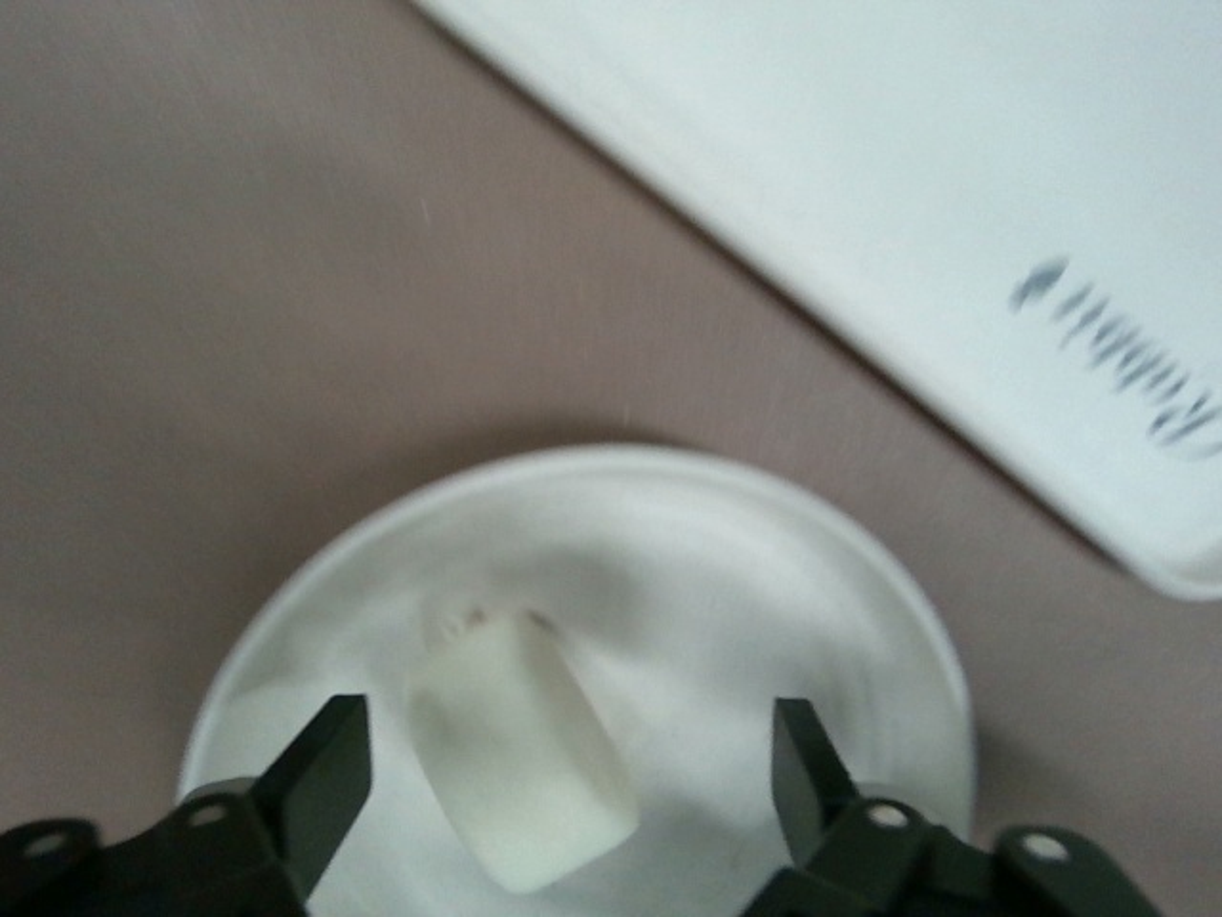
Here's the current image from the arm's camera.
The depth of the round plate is 7.6 inches.
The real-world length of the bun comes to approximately 2.5 inches.
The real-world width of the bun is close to 1.6 inches.
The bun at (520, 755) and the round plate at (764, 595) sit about 2.9 inches from each other.
